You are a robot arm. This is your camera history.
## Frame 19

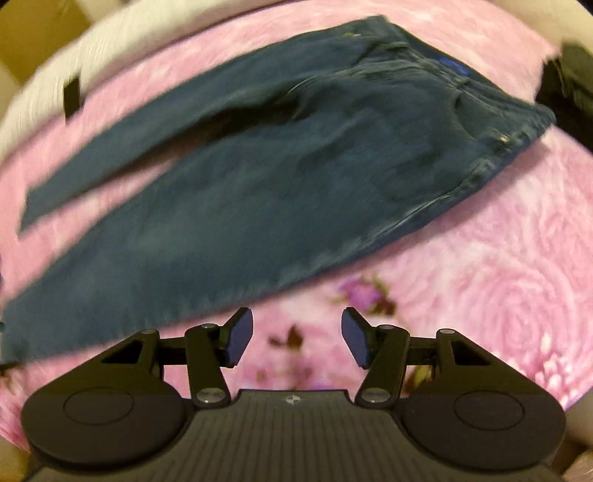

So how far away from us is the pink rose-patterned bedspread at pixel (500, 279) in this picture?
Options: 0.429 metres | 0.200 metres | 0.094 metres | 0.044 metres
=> 0.200 metres
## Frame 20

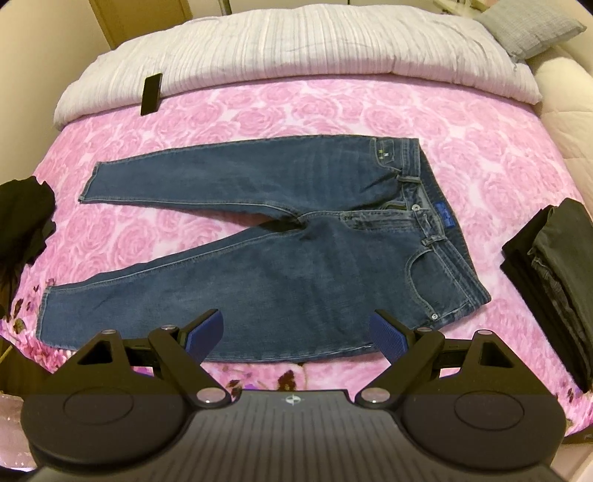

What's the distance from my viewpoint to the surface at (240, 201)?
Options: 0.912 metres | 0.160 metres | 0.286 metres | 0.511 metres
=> 0.511 metres
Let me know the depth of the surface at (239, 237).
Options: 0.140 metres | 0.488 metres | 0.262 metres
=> 0.488 metres
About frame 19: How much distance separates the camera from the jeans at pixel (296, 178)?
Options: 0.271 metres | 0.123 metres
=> 0.271 metres
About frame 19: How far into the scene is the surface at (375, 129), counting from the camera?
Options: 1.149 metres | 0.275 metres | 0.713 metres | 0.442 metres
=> 0.275 metres
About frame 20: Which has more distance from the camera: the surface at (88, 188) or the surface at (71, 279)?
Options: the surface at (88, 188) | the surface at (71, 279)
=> the surface at (88, 188)
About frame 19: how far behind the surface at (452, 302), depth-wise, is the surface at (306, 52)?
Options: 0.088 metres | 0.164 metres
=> 0.164 metres
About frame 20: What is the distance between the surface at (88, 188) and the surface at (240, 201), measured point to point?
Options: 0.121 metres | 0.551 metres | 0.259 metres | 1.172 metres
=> 0.551 metres
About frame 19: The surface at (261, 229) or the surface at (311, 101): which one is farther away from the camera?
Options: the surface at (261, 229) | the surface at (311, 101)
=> the surface at (311, 101)
